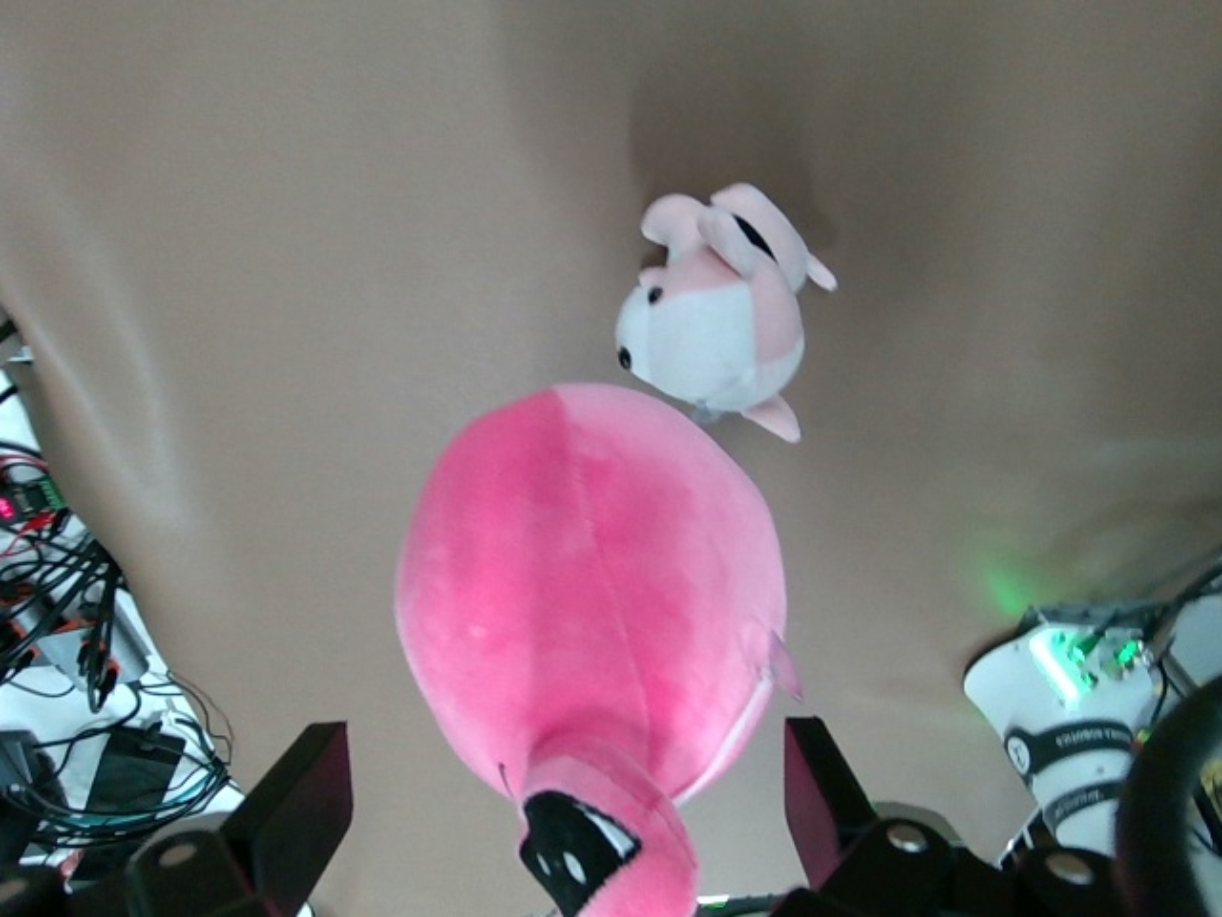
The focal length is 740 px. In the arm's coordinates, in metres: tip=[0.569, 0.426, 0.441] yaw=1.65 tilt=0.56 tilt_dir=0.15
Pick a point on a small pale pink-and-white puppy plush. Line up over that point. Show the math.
Small pale pink-and-white puppy plush: pixel (716, 325)
Going straight down, the gripper lands at: (564, 438)
Offset right in the picture ≈ 0.087 m
Offset up in the picture ≈ -0.061 m (measured parallel to the ground, though from here the point appears above the landing spot)
Picture right, in the arm's axes = (cos(yaw), sin(yaw)) = (cos(1.65), sin(1.65)) = (-0.079, 0.997)
Picture up, in the arm's axes = (-sin(yaw), cos(yaw)) = (-0.997, -0.079)
Move = offset right * picture right + offset up * picture up = 0.087 * (-0.079, 0.997) + (-0.061) * (-0.997, -0.079) = (0.054, 0.092) m
New position = tip + move = (0.569, 0.426) + (0.054, 0.092) = (0.623, 0.518) m
Distance to move = sqrt(0.054^2 + 0.092^2) = 0.107 m
Lined up before moving (within 0.02 m)? 0.107 >= 0.02, so no
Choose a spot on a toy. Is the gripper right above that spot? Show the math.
Toy: pixel (594, 595)
Going straight down, the gripper lands at: (564, 438)
Offset right in the picture ≈ 0.008 m
Offset up in the picture ≈ -0.019 m
Picture right, in the arm's axes = (cos(yaw), sin(yaw)) = (cos(1.65), sin(1.65)) = (-0.079, 0.997)
Picture up, in the arm's axes = (-sin(yaw), cos(yaw)) = (-0.997, -0.079)
Move = offset right * picture right + offset up * picture up = 0.008 * (-0.079, 0.997) + (-0.019) * (-0.997, -0.079) = (0.018, 0.009) m
New position = tip + move = (0.569, 0.426) + (0.018, 0.009) = (0.587, 0.435) m
Distance to move = sqrt(0.018^2 + 0.009^2) = 0.02012 m
Lined up (within 0.02 m)? 0.02012 >= 0.02, so no
